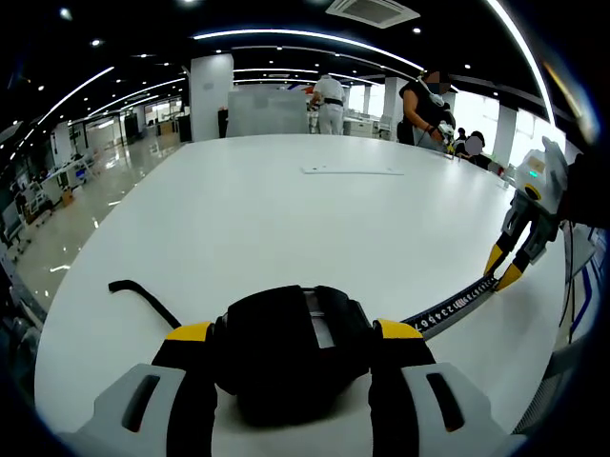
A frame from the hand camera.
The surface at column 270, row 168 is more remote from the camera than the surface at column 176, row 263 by 27.7 cm.
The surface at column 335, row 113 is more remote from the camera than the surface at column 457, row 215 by 193.5 cm.
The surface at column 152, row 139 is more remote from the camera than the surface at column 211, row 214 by 355.7 cm.
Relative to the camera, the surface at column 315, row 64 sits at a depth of 427.5 cm.
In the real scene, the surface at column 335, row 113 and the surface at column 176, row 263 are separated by 268.4 cm, point to point.
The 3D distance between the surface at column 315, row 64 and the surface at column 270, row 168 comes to 601.8 cm.
